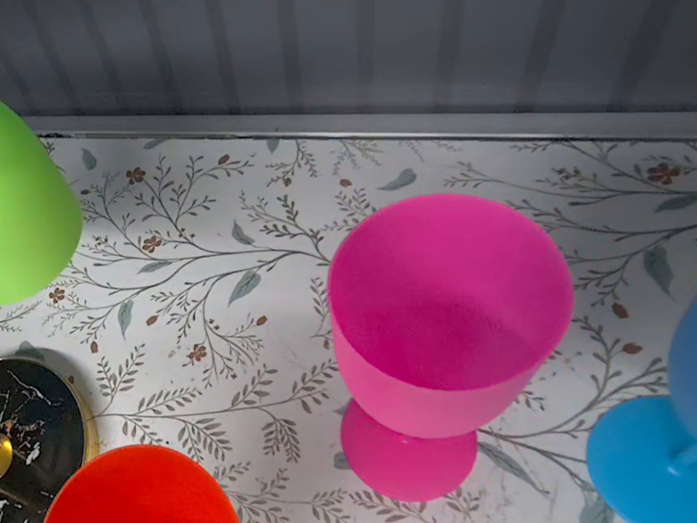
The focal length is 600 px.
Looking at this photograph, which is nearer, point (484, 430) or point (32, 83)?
point (484, 430)

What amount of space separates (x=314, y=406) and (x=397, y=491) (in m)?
0.069

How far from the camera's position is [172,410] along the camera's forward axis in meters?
0.405

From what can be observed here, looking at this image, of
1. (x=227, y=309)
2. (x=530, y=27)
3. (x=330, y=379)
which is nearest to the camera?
(x=330, y=379)

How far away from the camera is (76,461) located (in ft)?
1.196

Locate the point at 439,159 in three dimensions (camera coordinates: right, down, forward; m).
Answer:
(0.058, -0.067, 0.509)

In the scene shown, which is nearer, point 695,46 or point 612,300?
point 612,300

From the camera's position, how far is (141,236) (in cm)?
48.7

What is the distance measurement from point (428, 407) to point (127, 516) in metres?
0.135

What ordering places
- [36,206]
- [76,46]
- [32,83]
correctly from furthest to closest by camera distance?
1. [32,83]
2. [76,46]
3. [36,206]

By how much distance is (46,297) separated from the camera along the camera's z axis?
1.503 feet

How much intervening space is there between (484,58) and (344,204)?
0.134 m

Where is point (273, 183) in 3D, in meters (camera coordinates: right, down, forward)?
(-0.062, -0.059, 0.507)

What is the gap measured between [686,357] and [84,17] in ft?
1.548

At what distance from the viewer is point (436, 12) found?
1.612 feet

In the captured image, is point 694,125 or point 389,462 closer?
point 389,462

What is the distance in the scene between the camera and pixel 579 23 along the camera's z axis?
1.621ft

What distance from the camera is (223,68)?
540 mm

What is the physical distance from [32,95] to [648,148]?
519 mm

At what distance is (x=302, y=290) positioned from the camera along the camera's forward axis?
45.5 centimetres

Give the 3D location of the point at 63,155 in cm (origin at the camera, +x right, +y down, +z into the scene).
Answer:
(-26.6, -10.1, 54.2)

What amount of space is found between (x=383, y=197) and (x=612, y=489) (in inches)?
8.85

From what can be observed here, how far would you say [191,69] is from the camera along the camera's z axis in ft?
1.787
